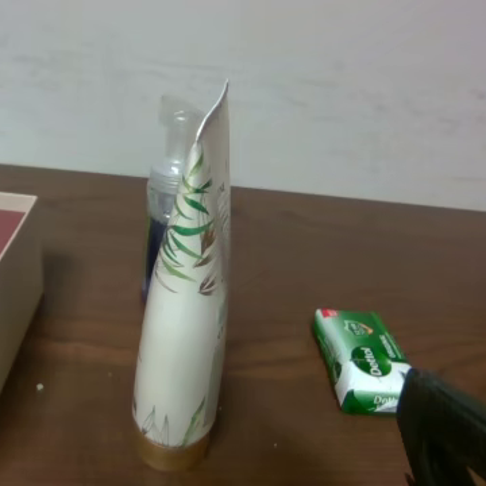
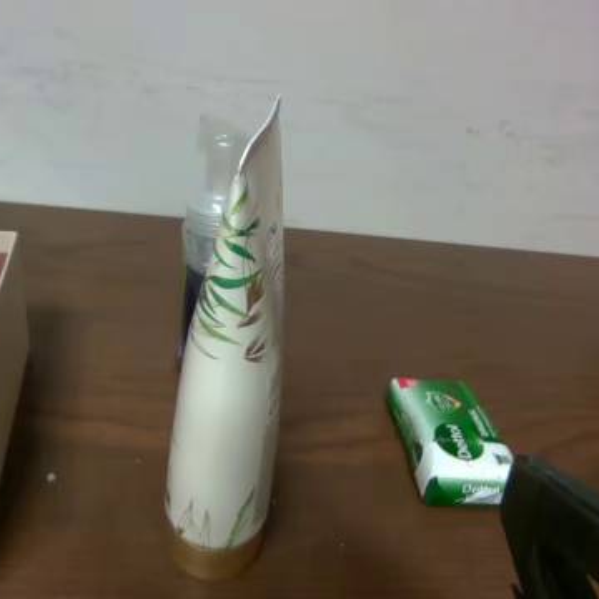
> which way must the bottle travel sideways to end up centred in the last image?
right
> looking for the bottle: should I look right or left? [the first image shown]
left
